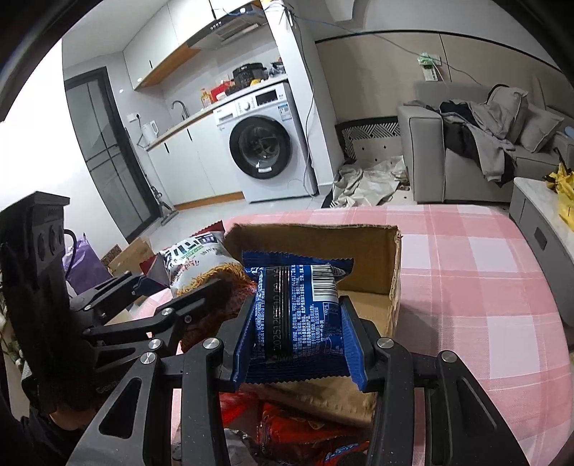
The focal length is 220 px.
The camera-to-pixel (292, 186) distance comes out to 184 centimetres.
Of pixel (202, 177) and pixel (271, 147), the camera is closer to pixel (271, 147).
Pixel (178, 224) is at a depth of 224 centimetres.
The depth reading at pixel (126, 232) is 210 centimetres.
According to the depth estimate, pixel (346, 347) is 9 centimetres from the camera.
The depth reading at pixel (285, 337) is 10 centimetres.
